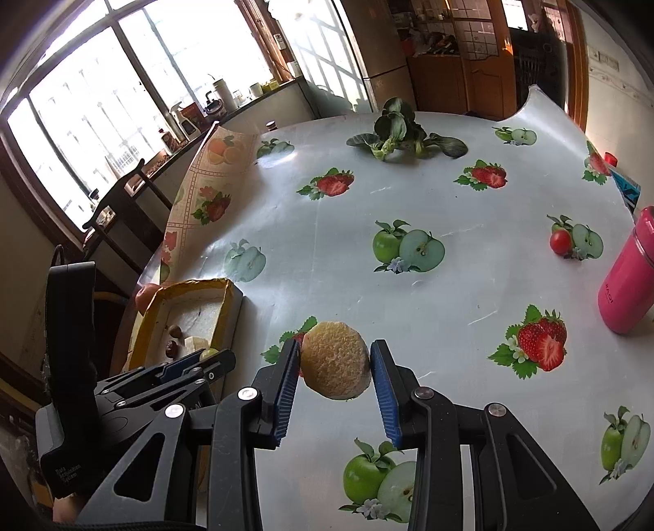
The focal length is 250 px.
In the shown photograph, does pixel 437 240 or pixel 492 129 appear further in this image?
pixel 492 129

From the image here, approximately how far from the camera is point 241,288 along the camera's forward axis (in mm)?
367

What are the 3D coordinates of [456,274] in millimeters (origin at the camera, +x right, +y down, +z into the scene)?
(141, -8, 266)

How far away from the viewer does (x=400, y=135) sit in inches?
14.83

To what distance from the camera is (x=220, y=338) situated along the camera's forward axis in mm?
288

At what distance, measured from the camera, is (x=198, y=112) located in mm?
1063

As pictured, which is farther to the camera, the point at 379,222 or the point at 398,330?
the point at 379,222

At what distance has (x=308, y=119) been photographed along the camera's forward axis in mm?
1570

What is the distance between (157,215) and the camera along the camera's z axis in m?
1.062

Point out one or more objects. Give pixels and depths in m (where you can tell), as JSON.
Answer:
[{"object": "tray", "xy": [226, 306], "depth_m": 0.312}, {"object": "pink flask", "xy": [626, 282]}, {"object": "small red tomato", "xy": [560, 242]}, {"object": "pale yellow fruit chunk", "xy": [336, 359], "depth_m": 0.113}]

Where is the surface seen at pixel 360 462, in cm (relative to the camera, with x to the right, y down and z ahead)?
(2.4, 16.4, 18.5)

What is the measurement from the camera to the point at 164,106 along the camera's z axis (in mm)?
916

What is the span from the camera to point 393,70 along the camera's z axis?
1185 mm

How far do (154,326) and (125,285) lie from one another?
1061 mm

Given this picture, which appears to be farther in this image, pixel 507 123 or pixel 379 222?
pixel 507 123

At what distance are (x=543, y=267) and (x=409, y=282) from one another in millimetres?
172

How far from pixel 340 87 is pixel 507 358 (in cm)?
171.8

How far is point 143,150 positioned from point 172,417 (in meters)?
1.672
